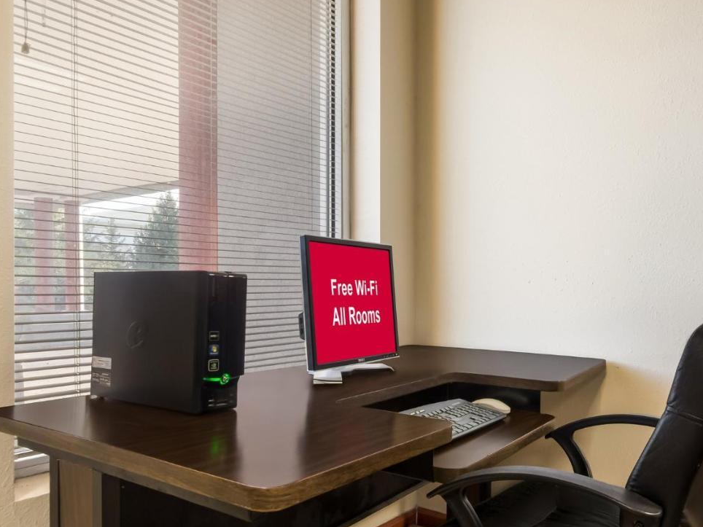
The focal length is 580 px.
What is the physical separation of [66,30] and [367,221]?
4.24 feet

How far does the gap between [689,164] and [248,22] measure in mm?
1676

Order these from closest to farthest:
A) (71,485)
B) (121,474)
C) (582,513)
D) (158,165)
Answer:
1. (121,474)
2. (71,485)
3. (582,513)
4. (158,165)

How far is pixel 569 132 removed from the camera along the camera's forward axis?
2.17m

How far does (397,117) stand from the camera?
2563 millimetres

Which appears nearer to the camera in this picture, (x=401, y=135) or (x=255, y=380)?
(x=255, y=380)

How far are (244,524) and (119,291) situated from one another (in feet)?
2.58

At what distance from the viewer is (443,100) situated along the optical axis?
2.57 m

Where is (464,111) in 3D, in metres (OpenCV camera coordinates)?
(0.50, -0.66, 2.49)

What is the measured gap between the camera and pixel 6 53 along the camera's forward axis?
4.82ft

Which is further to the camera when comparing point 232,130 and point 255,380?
point 232,130

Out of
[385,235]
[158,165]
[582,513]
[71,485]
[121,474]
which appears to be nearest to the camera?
[121,474]

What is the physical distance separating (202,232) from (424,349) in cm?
104

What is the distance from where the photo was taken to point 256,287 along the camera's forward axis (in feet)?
7.35

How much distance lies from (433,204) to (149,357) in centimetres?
158

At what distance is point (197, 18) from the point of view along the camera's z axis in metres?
2.05

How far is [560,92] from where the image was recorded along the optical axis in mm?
2197

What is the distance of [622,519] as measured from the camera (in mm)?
1048

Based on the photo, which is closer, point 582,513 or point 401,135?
point 582,513

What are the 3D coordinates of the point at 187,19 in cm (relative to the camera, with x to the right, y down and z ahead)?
(-56, -84, 203)

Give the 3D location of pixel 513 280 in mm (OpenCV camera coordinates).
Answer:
(662, 71, 2321)

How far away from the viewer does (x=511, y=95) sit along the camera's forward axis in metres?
2.33

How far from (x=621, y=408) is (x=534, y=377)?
55cm
